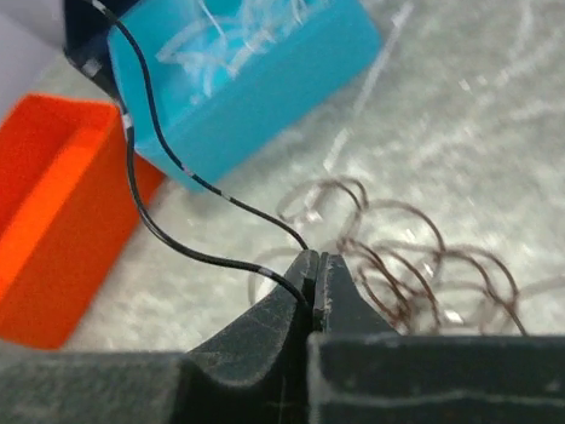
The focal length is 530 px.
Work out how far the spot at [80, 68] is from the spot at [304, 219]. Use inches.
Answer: ~11.8in
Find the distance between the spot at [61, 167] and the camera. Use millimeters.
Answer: ~533mm
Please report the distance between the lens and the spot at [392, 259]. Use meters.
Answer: ~0.280m
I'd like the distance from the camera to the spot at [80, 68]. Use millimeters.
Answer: ~506mm
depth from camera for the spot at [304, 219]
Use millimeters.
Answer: ~329mm
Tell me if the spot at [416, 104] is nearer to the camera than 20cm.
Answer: no
